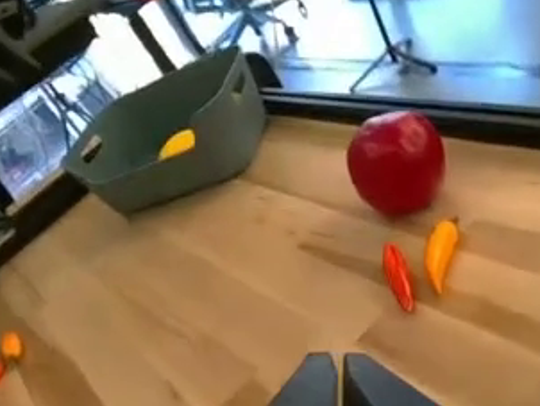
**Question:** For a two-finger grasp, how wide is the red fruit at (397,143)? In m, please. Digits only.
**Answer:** 0.061

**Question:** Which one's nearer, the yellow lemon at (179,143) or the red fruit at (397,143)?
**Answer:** red fruit

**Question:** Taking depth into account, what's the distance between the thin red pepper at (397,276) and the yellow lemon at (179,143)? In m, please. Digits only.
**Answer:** 0.306

